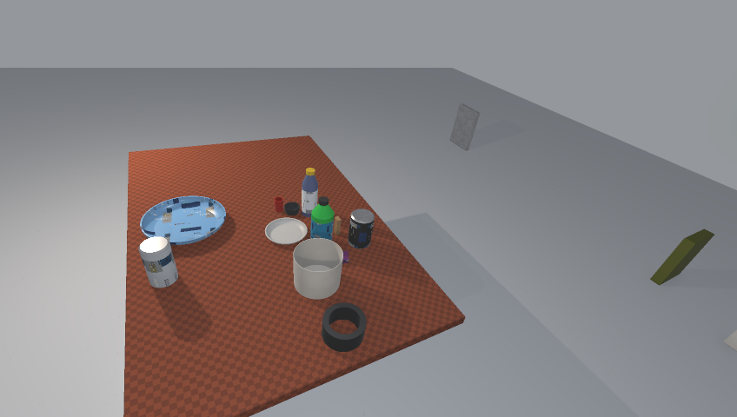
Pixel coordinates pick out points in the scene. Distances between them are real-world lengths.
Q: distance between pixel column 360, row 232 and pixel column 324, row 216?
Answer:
Around 12 centimetres
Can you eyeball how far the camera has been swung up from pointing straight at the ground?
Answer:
Around 55°
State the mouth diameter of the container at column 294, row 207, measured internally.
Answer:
Around 5 centimetres
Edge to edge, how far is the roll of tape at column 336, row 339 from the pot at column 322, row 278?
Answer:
Around 6 centimetres
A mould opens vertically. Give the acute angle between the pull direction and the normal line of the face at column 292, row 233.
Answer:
Around 0°
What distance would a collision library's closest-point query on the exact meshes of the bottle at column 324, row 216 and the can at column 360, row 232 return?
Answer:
Around 5 centimetres
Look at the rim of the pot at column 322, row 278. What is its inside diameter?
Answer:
Around 13 centimetres
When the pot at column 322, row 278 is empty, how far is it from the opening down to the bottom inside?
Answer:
Around 10 centimetres
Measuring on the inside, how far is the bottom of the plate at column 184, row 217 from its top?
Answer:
Around 3 centimetres
